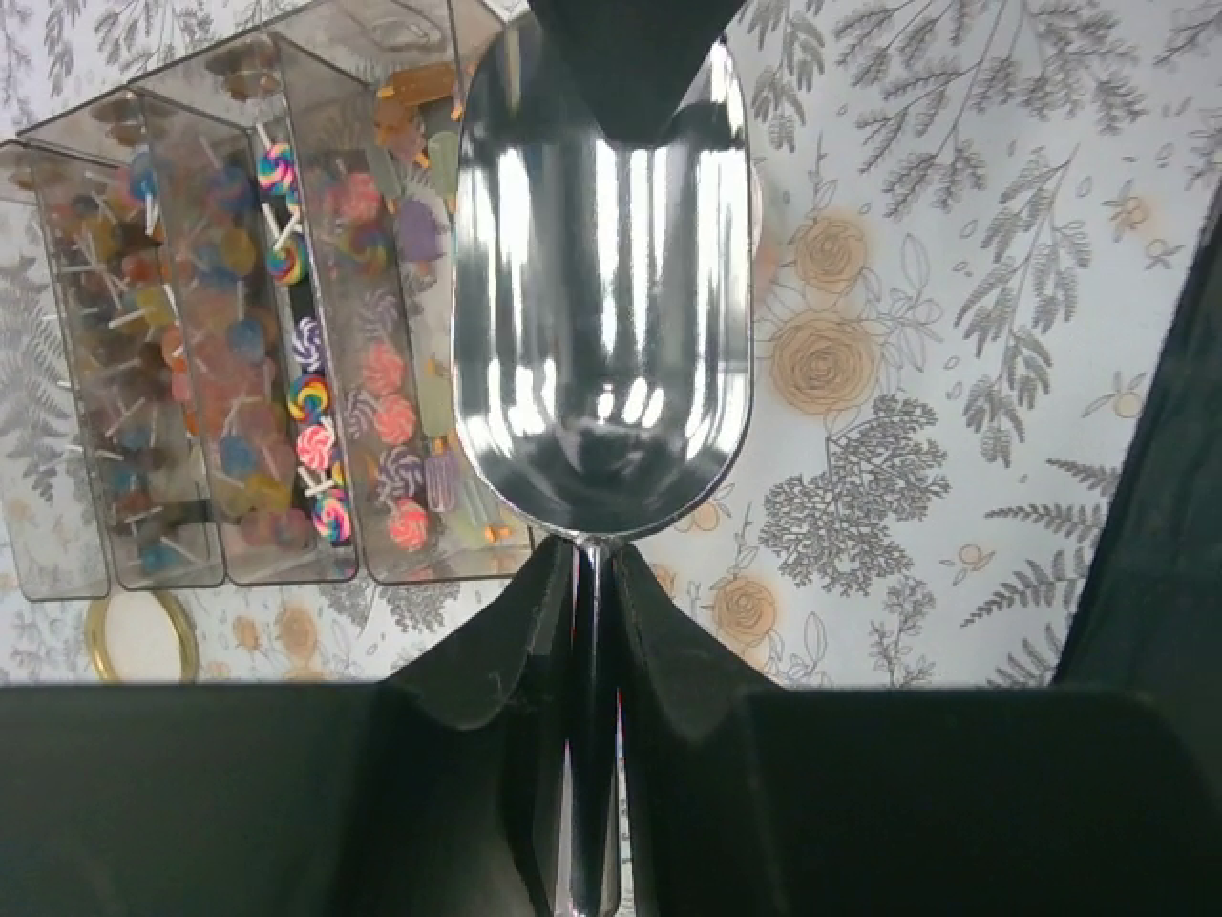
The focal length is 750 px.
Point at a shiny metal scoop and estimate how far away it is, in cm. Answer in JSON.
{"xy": [602, 287], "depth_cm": 14.8}
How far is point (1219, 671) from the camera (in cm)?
25.4
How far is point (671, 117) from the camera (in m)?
0.143
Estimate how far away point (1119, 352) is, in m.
0.254
